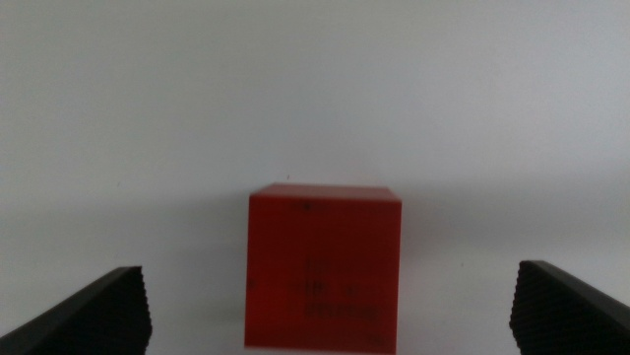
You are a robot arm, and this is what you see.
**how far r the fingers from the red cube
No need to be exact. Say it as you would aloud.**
four centimetres

